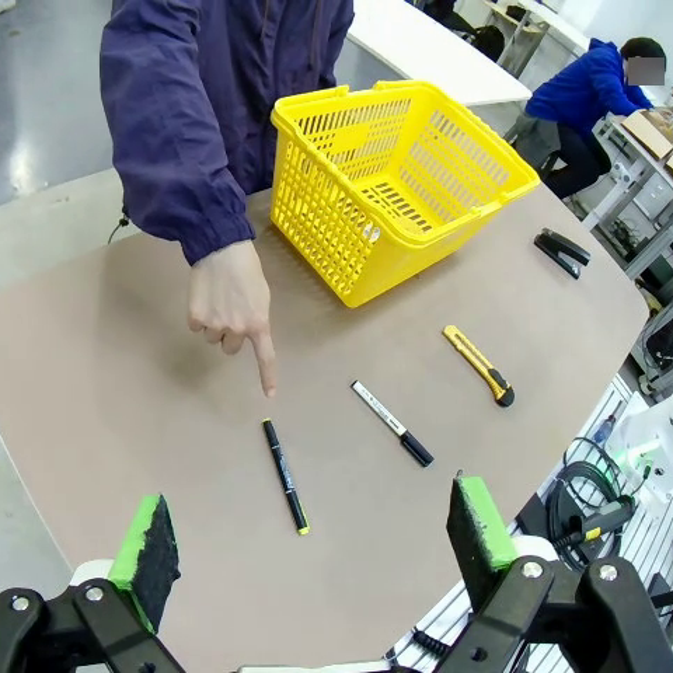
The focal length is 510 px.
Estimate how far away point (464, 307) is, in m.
0.749
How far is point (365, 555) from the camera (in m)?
0.517
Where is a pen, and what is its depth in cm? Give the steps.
Position in the image: (408, 440)
Edges: (354, 381), (428, 463)
Span in pixels = √((428 − 354)² + (463 − 381)²) = 110 px
Real span ≈ 13.7 cm
Distance from the camera = focal length × real span / span in pixels = 510 × 13.7 / 110 = 63.5 cm
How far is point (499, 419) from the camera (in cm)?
66.0
